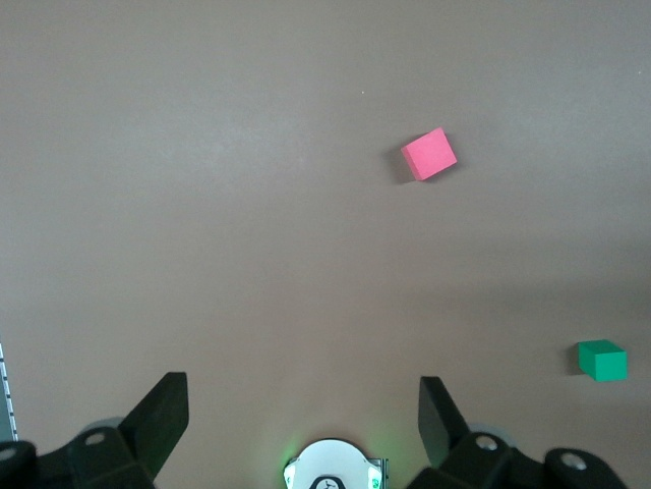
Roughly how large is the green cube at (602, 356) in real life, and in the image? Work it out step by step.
Actual span ≈ 7.3 cm
Edges: (602, 339), (602, 381)
Apparent span = 381 - 339 = 42 px
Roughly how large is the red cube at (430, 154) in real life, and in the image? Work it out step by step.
Actual span ≈ 6.7 cm
Edges: (409, 165), (450, 145)
Apparent span = √((450 - 409)² + (165 - 145)²) = 46 px
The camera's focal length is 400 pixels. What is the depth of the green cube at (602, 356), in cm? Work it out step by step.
Distance from the camera = focal length · actual span / apparent span = 400 · 7.3 / 42 = 69.5 cm
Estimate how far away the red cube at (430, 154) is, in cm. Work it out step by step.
Distance from the camera = focal length · actual span / apparent span = 400 · 6.7 / 46 = 58.3 cm
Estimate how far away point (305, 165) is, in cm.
67.4
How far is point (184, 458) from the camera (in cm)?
78.5
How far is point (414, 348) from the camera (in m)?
0.715
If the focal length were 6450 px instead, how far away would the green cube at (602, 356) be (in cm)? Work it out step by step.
Distance from the camera = focal length · actual span / apparent span = 6450 · 7.3 / 42 = 1121.1 cm
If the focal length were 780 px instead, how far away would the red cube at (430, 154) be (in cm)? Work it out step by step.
Distance from the camera = focal length · actual span / apparent span = 780 · 6.7 / 46 = 113.6 cm
